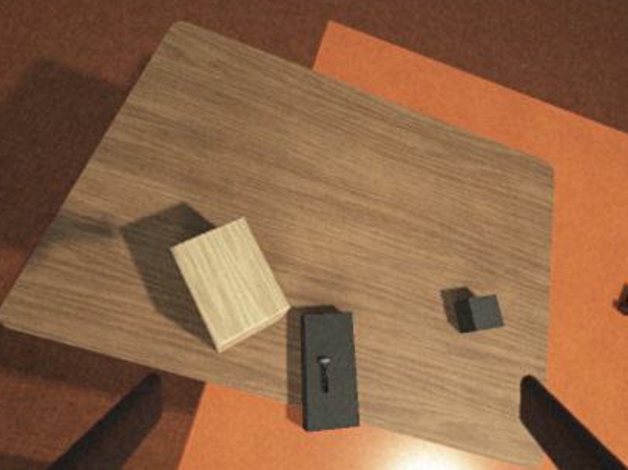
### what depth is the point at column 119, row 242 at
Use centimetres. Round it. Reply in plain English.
The point at column 119, row 242 sits 37 centimetres from the camera.

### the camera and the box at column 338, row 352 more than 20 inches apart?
no

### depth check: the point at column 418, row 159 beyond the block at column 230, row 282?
yes

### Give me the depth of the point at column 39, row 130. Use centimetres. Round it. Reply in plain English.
The estimated depth of the point at column 39, row 130 from the camera is 123 centimetres.

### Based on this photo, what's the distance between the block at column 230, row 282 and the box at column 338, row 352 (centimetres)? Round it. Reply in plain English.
Between the block at column 230, row 282 and the box at column 338, row 352, the distance is 12 centimetres.

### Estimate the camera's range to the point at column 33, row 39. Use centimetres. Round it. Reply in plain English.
In camera coordinates, the point at column 33, row 39 has a depth of 130 centimetres.

